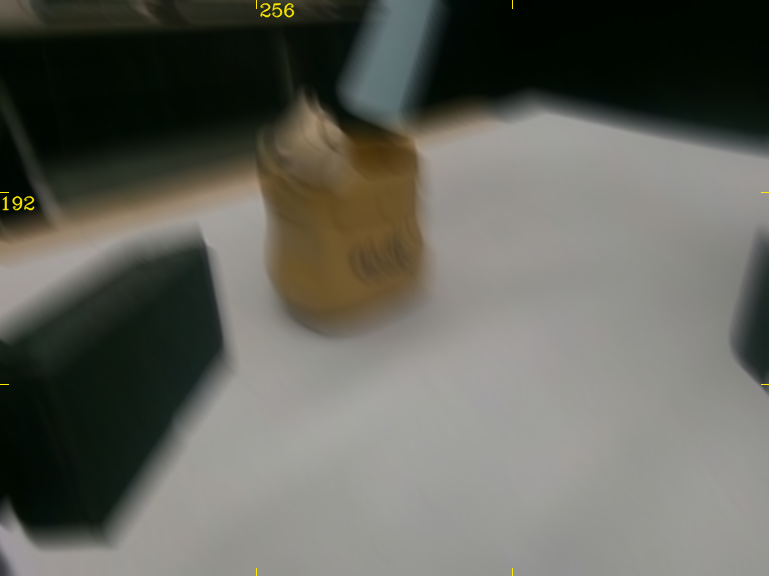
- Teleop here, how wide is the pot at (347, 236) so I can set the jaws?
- 7.1 centimeters
